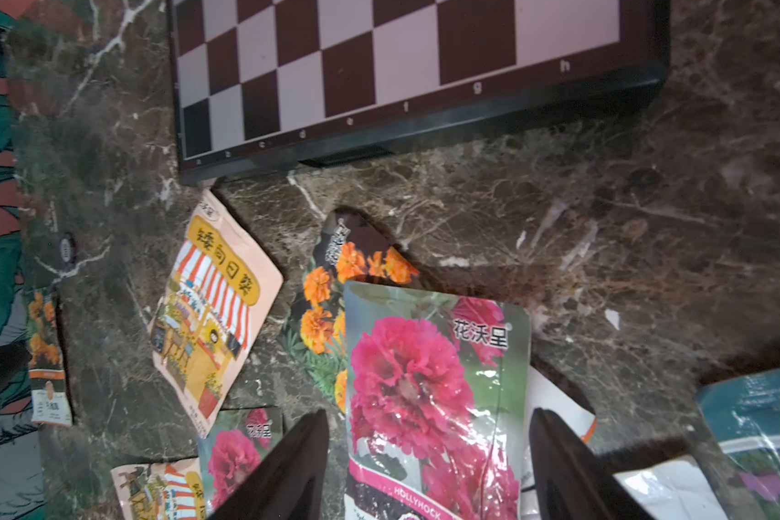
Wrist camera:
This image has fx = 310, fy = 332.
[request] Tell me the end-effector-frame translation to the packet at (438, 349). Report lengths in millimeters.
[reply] The gripper should go 7 mm right, 22 mm down and 57 mm forward.
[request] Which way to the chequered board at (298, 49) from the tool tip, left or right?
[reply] From what I can see, left.
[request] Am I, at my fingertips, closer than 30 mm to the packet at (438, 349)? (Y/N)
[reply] N
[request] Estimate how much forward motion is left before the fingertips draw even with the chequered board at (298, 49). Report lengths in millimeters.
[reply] Roughly 126 mm.
